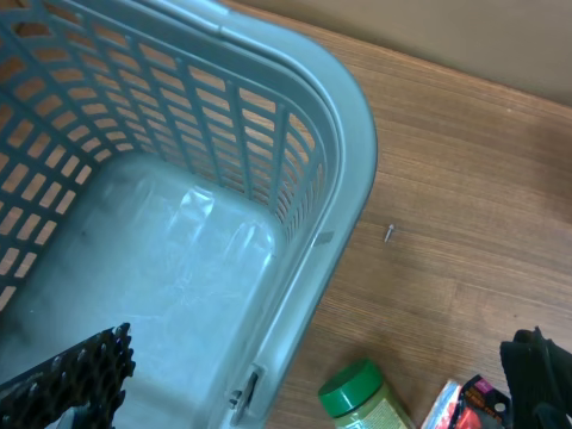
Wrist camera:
In the wrist view, how should the gripper be shifted to sit in line with the pale blue lattice basket near (340, 119)?
Right 1.2 cm; up 3.1 cm
How far in the gripper's pointing direction does the pale blue lattice basket near (340, 119) lie beyond the fingertips?
12.2 cm
